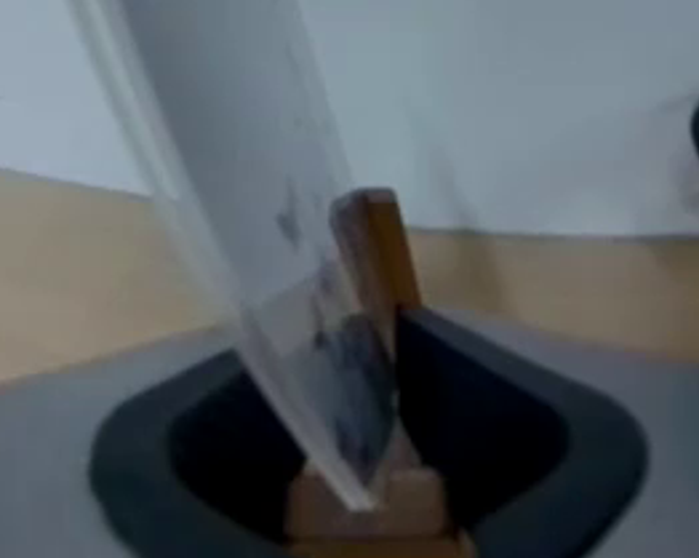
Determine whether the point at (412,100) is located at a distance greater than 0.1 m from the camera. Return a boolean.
True
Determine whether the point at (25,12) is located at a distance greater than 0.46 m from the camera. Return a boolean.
False
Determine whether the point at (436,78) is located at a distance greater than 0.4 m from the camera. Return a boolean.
False
